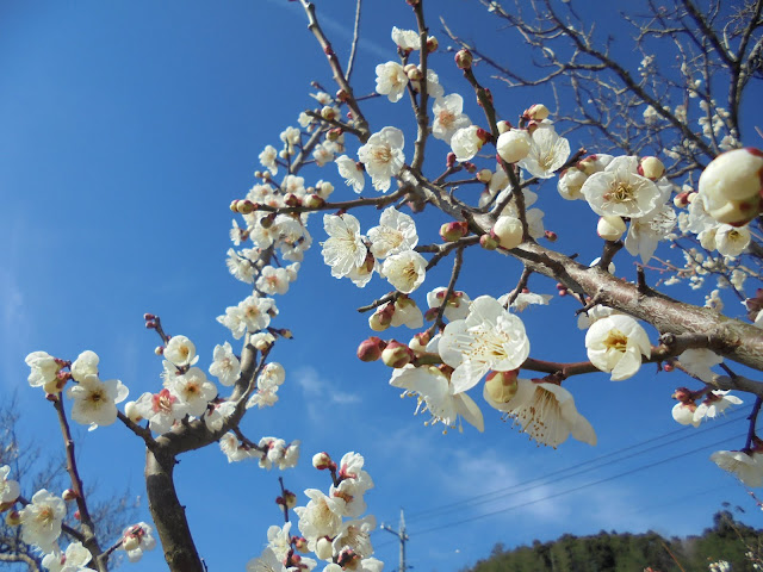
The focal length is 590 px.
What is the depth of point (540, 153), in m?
0.18
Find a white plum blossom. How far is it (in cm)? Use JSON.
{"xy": [545, 412], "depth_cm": 13.3}
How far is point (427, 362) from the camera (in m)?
0.13
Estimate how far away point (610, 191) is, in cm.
16.1
